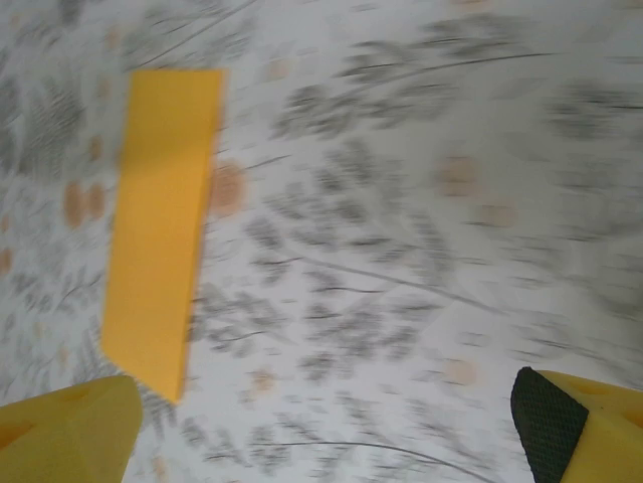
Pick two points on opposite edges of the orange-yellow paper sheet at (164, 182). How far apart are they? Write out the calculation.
True size: about 19.7 cm
Endpoints: (139, 379), (179, 70)
Size in pixels = sqrt((179 - 139)^2 + (379 - 70)^2) = 312 px
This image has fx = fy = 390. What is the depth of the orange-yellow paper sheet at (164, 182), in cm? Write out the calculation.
Depth = focal length * true size / size in pixels = 390 * 19.7 / 312 = 24.6 cm
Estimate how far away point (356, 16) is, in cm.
15.5
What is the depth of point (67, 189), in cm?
32.2
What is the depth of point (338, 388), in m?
0.17
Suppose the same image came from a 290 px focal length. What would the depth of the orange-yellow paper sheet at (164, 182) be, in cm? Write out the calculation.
Depth = focal length * true size / size in pixels = 290 * 19.7 / 312 = 18.3 cm
